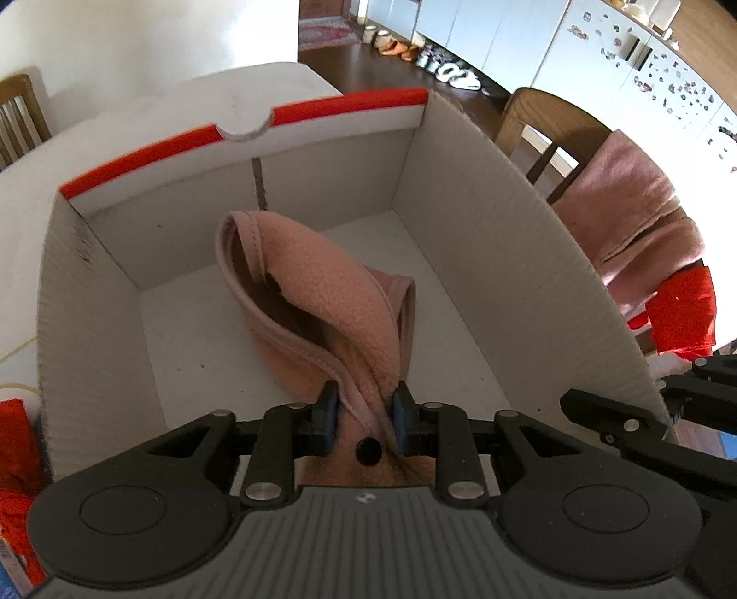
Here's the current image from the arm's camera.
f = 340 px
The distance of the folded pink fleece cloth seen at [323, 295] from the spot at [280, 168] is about 8.2 cm.
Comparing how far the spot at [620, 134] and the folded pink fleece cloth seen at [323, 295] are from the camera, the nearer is the folded pink fleece cloth seen at [323, 295].
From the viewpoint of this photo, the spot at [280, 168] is 17.1 cm away.
